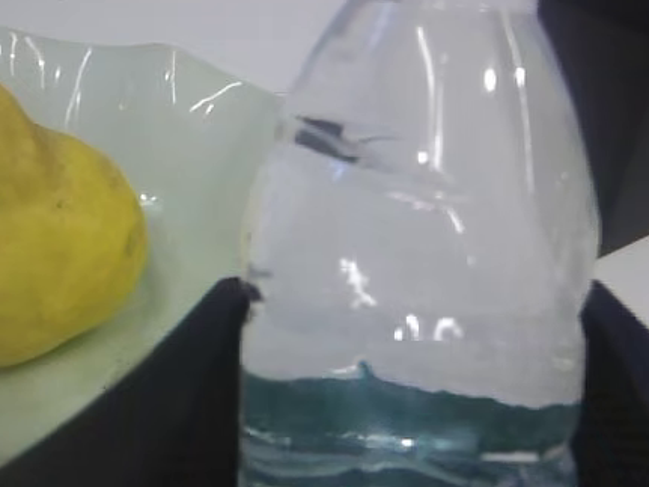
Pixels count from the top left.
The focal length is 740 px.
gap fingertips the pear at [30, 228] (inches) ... 5.0
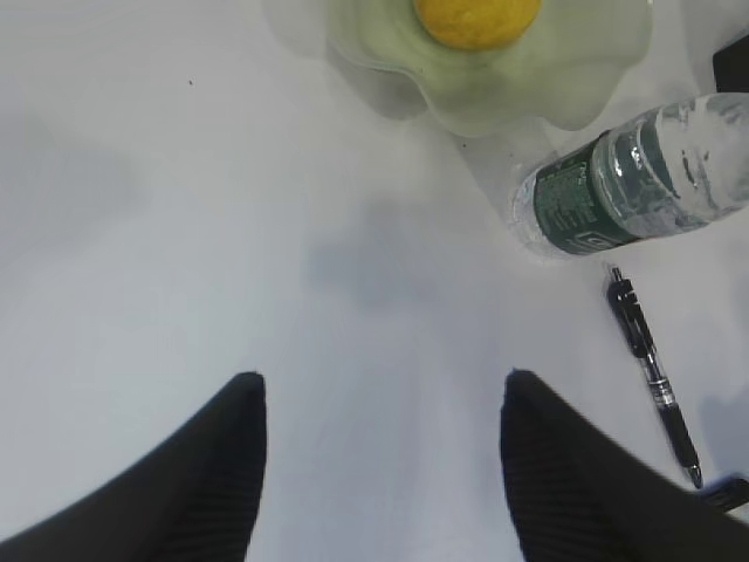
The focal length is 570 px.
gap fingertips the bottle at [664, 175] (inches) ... 7.8
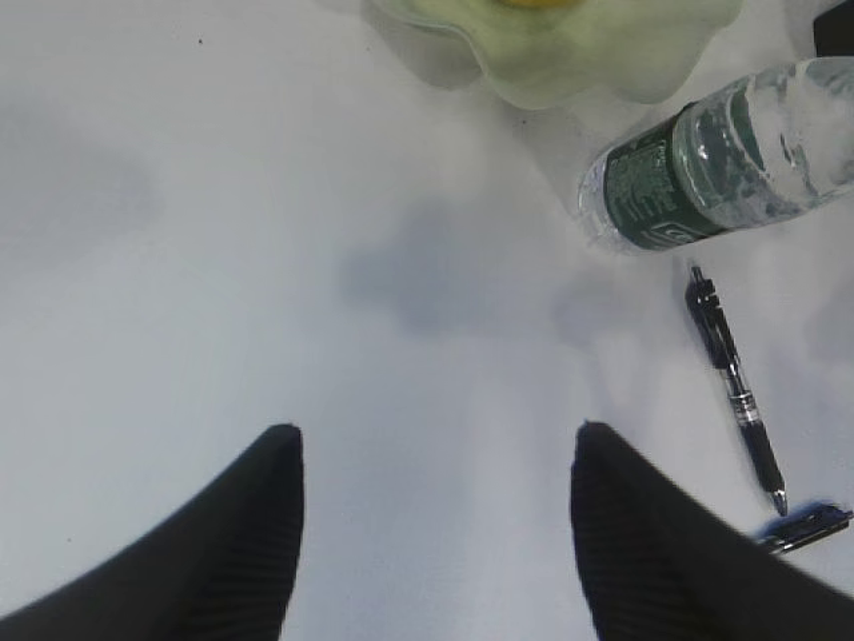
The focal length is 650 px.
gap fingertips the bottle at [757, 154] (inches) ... 7.8
